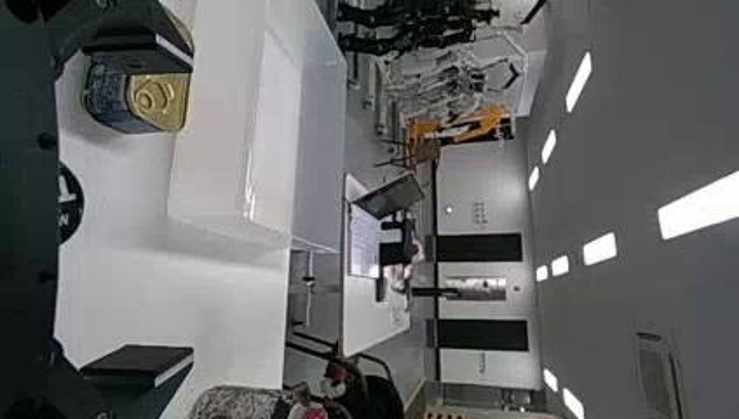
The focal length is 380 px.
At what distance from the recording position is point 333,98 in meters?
0.646

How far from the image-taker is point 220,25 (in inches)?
14.75

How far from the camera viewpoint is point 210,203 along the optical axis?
1.123ft

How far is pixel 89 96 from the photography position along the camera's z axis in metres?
0.271

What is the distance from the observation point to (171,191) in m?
0.357

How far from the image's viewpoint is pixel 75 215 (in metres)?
0.240
